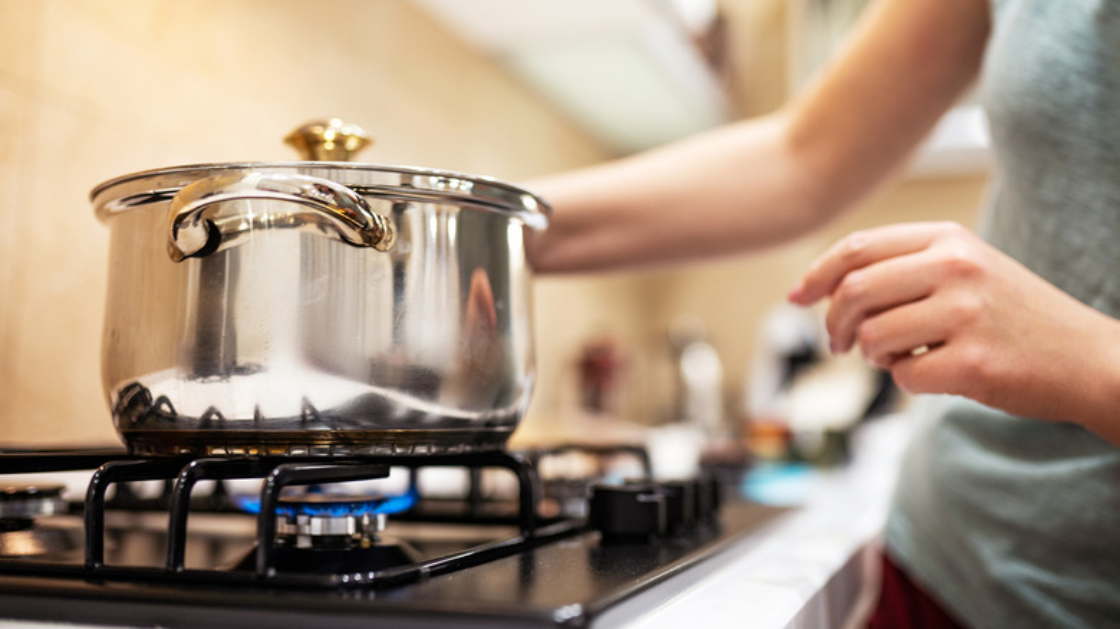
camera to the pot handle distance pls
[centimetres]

60.6 centimeters

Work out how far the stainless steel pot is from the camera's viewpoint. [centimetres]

63.2 centimeters

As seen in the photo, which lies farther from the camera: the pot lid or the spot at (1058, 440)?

The spot at (1058, 440)

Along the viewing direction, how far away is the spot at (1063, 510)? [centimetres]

84.6 centimeters

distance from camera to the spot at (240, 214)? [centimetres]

62.9 centimeters

